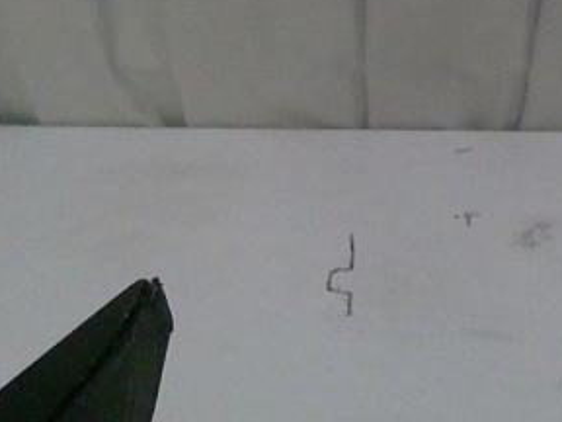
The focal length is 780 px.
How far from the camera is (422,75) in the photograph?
1.860 feet

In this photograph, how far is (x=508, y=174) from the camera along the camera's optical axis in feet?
1.813

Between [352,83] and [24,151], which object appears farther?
[24,151]

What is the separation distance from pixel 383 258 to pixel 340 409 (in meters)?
0.117

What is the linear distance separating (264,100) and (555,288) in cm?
26.6

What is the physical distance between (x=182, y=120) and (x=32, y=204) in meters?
0.130

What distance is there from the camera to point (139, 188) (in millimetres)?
580

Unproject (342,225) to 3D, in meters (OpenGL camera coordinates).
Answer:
(0.042, -0.009, -0.528)

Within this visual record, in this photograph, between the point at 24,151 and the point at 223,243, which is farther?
the point at 24,151

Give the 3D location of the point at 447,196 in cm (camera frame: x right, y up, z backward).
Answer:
(11.7, 1.0, -54.1)

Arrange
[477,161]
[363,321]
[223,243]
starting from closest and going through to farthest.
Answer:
1. [363,321]
2. [223,243]
3. [477,161]

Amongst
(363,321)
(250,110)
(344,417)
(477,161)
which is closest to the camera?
(344,417)

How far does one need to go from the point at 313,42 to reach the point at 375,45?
46 millimetres

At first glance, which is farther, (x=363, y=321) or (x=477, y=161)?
(x=477, y=161)

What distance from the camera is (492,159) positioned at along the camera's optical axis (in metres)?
0.570

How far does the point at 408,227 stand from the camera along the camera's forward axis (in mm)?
519

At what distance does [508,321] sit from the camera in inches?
17.51

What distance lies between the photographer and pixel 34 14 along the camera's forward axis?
576 mm

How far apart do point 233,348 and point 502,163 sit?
247mm

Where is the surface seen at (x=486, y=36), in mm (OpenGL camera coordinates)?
(146, 124, -534)

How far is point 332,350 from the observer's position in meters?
0.443

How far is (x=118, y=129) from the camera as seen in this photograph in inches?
25.48

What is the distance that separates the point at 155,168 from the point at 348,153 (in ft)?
0.472
